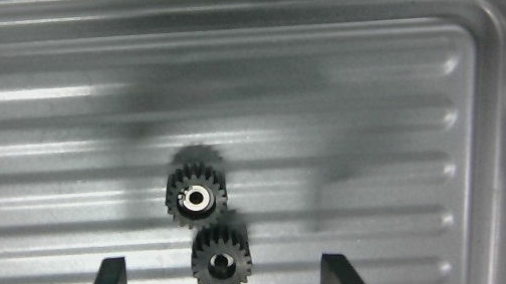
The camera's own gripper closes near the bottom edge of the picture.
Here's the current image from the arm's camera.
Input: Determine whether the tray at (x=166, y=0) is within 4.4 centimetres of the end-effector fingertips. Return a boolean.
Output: false
